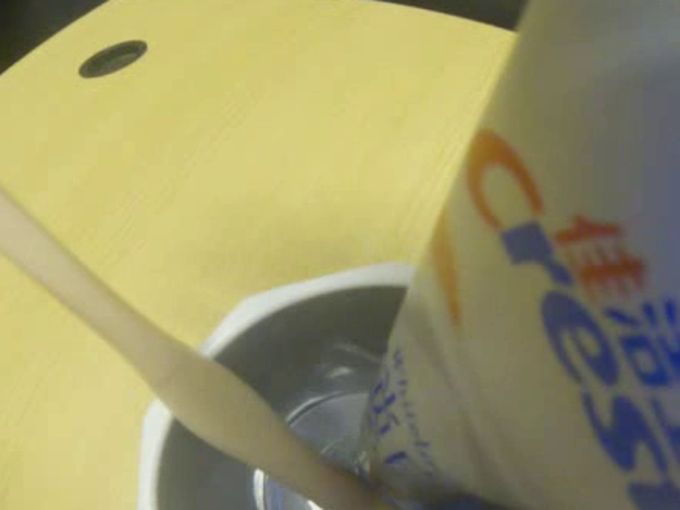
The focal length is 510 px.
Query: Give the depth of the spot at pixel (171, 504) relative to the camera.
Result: Approx. 6.8 cm
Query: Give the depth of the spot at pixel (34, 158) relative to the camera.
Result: Approx. 27.5 cm
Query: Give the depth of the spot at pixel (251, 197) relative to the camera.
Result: Approx. 23.9 cm
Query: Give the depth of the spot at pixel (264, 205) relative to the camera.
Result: Approx. 23.6 cm
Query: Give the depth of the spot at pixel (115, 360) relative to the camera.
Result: Approx. 19.4 cm
